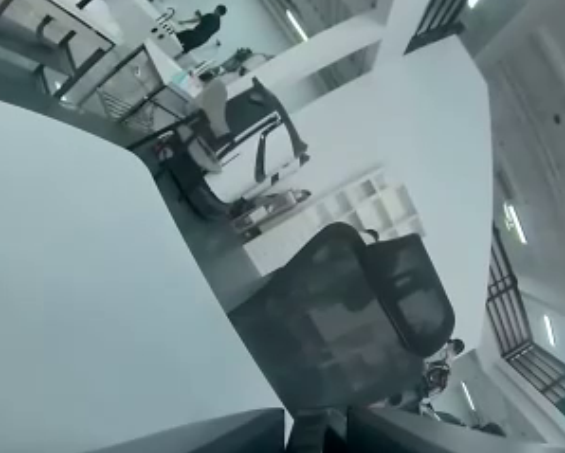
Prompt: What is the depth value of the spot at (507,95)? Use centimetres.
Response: That's 519.6 centimetres.

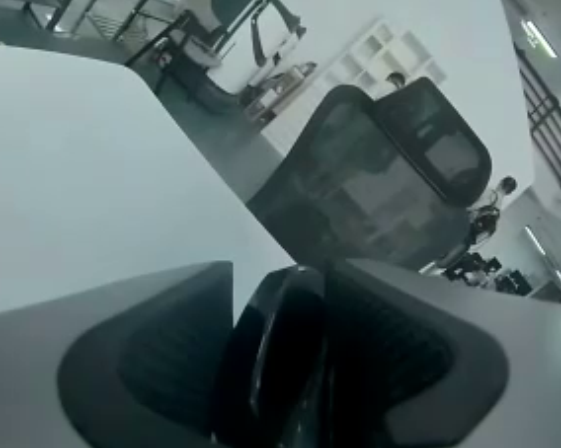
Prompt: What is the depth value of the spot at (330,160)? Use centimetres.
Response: That's 69.1 centimetres.

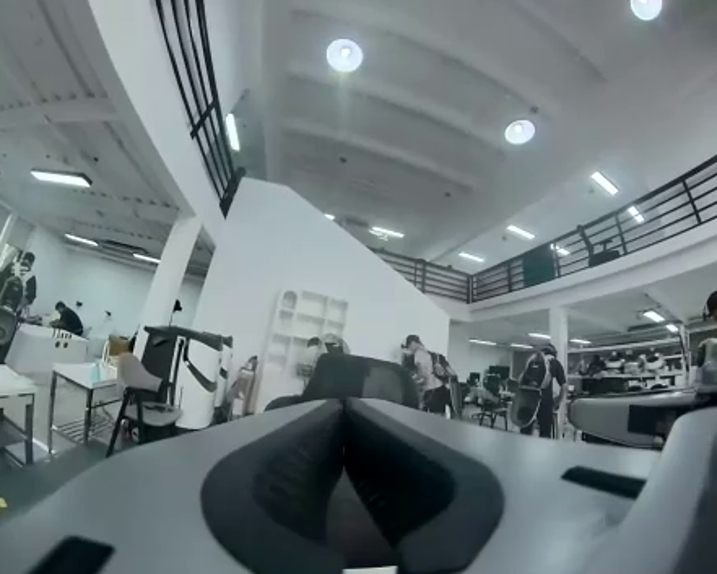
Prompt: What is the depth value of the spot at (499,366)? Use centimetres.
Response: That's 694.7 centimetres.

